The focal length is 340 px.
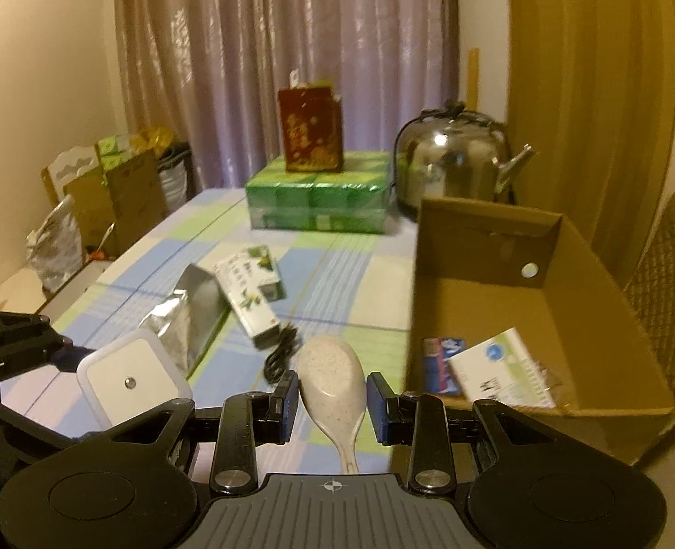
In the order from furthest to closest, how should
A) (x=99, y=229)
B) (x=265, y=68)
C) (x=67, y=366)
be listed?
(x=265, y=68) > (x=99, y=229) > (x=67, y=366)

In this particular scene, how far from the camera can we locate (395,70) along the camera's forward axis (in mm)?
1268

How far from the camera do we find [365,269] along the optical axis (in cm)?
51.7

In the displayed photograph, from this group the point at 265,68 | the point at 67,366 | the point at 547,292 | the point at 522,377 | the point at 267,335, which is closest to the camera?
the point at 67,366

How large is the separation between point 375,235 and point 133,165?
1094 millimetres

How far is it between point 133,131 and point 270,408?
204.7 centimetres

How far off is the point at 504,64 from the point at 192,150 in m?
1.479

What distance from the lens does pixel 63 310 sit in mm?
769

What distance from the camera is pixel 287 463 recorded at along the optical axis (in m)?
0.263

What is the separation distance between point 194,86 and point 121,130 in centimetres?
57.7

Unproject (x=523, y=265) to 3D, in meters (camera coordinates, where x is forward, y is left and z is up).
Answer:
(0.445, -0.269, 0.017)

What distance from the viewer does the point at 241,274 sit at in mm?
423

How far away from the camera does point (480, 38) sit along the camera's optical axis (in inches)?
30.25

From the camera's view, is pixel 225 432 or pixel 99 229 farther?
pixel 99 229

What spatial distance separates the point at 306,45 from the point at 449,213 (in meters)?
1.277

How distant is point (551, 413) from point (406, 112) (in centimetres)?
145.6

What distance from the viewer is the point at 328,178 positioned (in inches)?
23.57

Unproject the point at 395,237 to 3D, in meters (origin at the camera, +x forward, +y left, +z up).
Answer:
(0.599, -0.102, 0.066)

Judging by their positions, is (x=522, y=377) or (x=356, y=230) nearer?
(x=522, y=377)

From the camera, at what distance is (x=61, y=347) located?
0.560ft

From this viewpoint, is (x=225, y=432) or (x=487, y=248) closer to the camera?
(x=225, y=432)

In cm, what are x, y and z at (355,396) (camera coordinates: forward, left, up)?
(12.3, -0.7, -4.6)

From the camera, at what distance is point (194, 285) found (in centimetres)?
40.7
